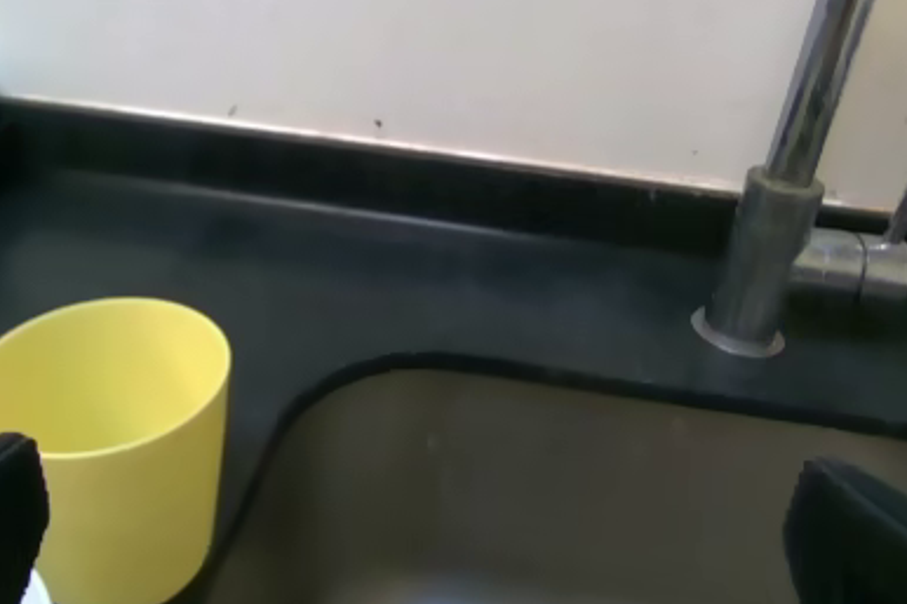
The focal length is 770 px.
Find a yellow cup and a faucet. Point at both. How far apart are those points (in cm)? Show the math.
Yellow cup: pixel (102, 379), depth ≈ 27.1 cm
Faucet: pixel (785, 252), depth ≈ 38.1 cm
Offset in the image plane ≈ 29.6 cm
Depth offset = 38.1 - 27.1 = 11.0 cm
Distance = √(offset in the image plane² + depth offset²) = √(29.6² + 11.0²) = 31.6 cm
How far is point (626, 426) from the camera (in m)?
0.360
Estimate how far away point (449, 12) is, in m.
0.464
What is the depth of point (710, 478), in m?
0.335
